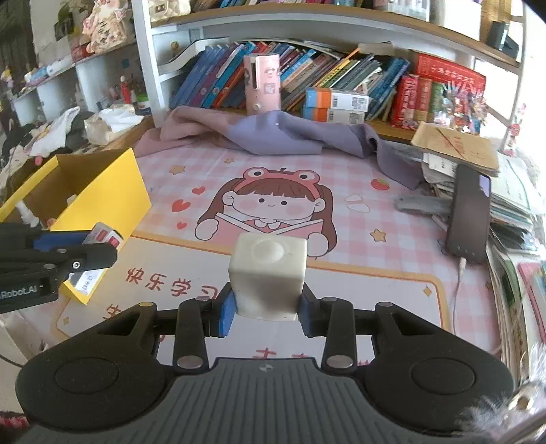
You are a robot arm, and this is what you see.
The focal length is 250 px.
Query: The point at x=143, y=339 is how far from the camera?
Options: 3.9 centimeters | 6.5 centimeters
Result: 6.5 centimeters
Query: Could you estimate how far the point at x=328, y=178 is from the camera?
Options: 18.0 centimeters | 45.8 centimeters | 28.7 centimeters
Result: 45.8 centimeters
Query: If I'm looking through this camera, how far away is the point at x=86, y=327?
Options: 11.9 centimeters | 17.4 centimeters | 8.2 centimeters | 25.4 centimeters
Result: 25.4 centimeters
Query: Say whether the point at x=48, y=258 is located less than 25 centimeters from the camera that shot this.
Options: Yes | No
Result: Yes
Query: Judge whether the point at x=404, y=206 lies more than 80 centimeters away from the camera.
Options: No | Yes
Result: No
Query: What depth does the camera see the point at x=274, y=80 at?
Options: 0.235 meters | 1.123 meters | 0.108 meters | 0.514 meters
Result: 0.514 meters
